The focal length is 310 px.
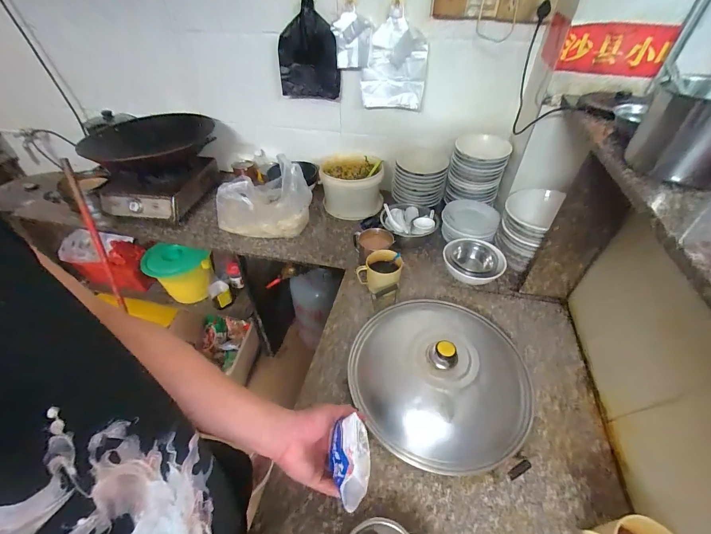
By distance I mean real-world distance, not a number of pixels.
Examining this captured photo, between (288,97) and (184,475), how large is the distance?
1234 mm

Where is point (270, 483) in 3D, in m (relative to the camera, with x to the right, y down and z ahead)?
(-0.156, 0.395, 0.569)

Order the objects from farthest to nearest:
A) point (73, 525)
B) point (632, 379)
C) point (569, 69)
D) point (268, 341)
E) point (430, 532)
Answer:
point (268, 341)
point (569, 69)
point (632, 379)
point (430, 532)
point (73, 525)

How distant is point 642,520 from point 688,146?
0.542m

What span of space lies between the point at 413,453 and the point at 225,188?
0.823 m

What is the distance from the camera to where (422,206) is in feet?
3.751

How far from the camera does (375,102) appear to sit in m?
1.047

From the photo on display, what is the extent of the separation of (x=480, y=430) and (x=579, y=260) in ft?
1.598

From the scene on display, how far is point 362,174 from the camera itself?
3.971 feet

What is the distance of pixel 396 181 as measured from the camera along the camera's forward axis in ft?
3.695

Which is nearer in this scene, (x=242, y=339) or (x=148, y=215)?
(x=148, y=215)

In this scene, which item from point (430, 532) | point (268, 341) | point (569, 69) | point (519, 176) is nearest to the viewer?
point (430, 532)

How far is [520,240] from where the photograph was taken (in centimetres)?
86.4

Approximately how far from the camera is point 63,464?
21.2cm

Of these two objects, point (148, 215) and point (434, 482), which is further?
point (148, 215)

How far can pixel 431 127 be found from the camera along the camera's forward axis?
1153 millimetres

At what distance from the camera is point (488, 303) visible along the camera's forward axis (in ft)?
2.830

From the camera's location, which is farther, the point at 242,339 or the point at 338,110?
the point at 242,339

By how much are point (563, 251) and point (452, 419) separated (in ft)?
1.615

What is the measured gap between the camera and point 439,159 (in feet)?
4.052

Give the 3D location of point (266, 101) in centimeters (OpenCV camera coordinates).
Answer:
(-37.3, -69.0, 130.2)

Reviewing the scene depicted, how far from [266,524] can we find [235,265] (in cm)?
106.5

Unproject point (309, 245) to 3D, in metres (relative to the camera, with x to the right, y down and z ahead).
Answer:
(-0.162, -0.076, 1.098)
